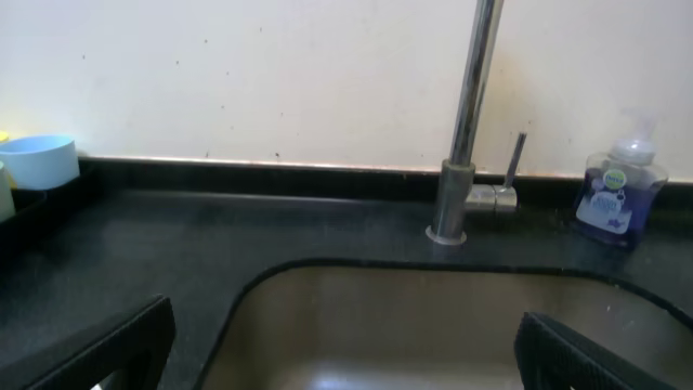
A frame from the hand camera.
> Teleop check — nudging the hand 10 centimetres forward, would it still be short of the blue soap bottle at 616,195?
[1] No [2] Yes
[2] Yes
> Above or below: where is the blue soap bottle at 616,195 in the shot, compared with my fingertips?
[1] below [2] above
[2] above
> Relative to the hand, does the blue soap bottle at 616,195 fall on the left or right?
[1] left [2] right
[2] right
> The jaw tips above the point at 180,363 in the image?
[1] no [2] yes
[2] yes
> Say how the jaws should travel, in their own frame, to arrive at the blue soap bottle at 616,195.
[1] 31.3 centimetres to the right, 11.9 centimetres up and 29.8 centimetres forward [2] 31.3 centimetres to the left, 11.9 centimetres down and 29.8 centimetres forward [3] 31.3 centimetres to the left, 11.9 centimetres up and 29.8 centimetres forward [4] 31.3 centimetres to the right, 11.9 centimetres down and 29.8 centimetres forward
[4] 31.3 centimetres to the right, 11.9 centimetres down and 29.8 centimetres forward
